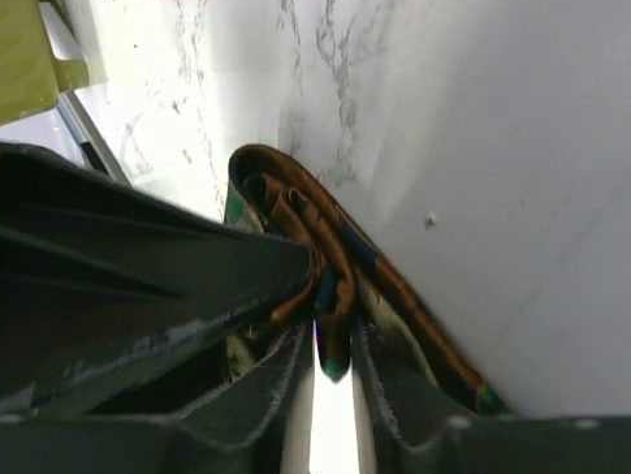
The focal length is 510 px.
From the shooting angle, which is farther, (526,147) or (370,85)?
(370,85)

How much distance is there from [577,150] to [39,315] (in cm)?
10.9

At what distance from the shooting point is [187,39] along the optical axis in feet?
0.634

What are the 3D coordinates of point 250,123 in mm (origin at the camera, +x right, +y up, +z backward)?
(-22, 38, -174)

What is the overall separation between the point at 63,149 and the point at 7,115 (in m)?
0.363

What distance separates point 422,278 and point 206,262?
0.177 ft

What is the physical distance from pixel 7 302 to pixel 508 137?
107 millimetres

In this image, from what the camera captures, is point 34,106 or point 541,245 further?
point 34,106

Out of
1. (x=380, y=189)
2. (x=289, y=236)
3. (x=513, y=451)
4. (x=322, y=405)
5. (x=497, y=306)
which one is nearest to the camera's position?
(x=513, y=451)

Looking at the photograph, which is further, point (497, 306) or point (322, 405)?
point (322, 405)

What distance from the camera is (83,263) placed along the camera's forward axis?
11.5 centimetres

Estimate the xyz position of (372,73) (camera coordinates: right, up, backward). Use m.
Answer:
(0.012, 0.035, -0.110)

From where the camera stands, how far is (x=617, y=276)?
7.8cm

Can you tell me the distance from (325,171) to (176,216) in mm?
42

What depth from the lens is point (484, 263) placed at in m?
0.102

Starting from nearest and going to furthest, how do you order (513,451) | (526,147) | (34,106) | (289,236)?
1. (513,451)
2. (526,147)
3. (289,236)
4. (34,106)

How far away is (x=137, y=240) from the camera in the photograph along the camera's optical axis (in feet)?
0.424

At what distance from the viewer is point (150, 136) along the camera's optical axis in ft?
0.981

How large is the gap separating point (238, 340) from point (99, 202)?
5.1cm

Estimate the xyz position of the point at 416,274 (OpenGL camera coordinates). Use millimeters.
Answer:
(25, -9, -125)

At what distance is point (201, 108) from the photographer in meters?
0.210

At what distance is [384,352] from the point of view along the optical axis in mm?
107

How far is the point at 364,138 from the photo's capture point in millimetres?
121
